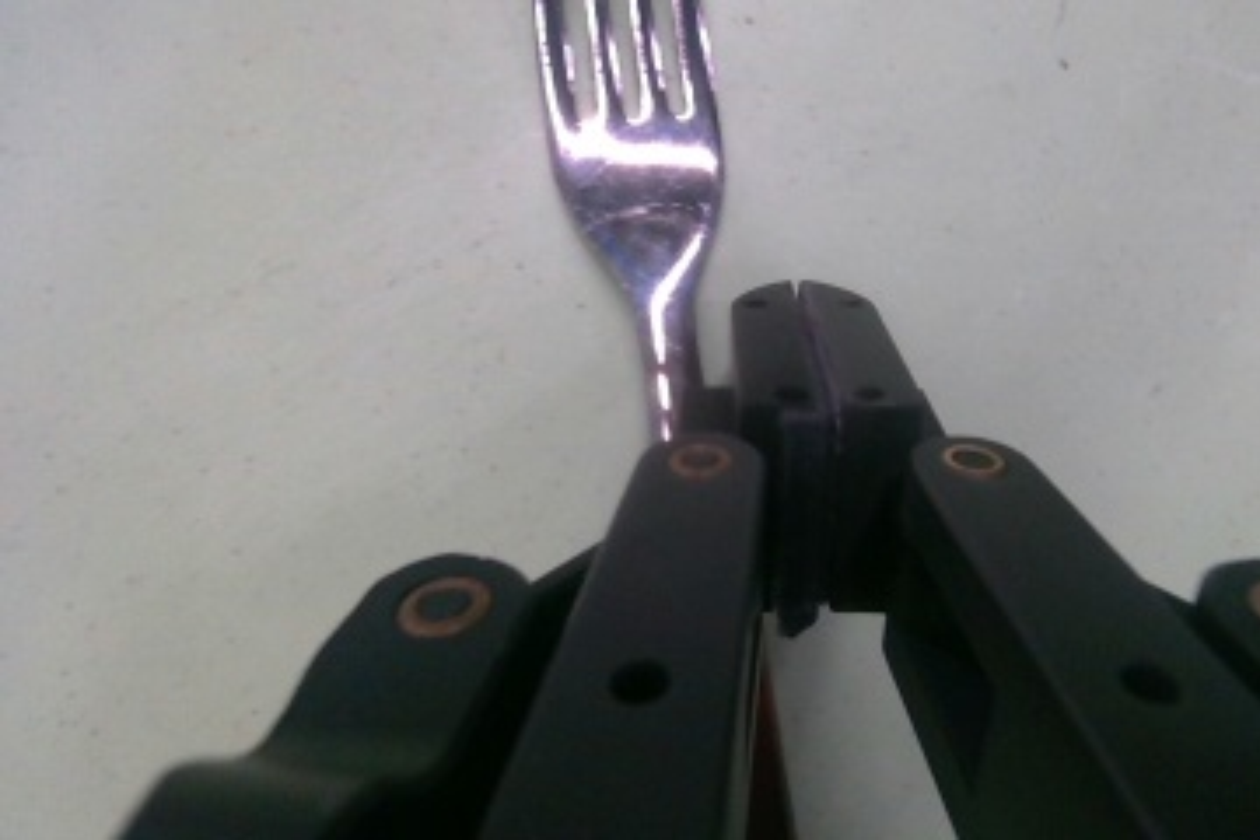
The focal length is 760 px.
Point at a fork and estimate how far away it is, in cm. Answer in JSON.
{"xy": [635, 155], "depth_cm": 10.8}
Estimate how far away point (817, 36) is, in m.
0.113
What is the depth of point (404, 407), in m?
0.100
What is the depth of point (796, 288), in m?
0.113
